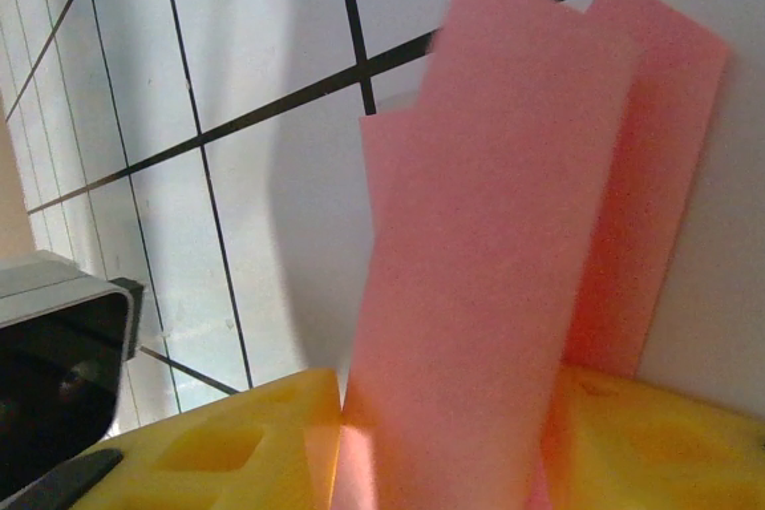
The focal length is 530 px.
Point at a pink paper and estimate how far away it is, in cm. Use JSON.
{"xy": [492, 207], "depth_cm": 7.7}
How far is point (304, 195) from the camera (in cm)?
14.5
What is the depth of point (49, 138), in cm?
40.1
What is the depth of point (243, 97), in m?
0.161
